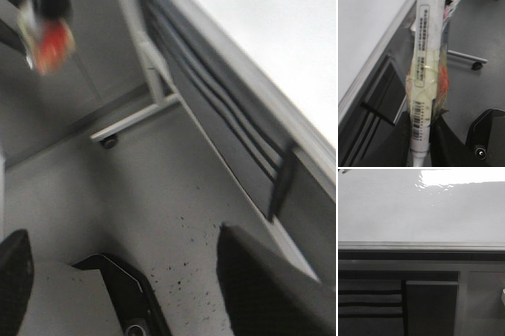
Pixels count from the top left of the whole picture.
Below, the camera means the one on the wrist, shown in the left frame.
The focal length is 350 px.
- How far is the whiteboard seen at (294, 48) from me, looking through this camera? Roughly is fine.
- about 30 cm
- Right or left: which way to slide the gripper toward the whiteboard seen at (294, 48)?
- right
- Per the end effector's camera, does it need to go up or down to point at the whiteboard seen at (294, 48)?
- up
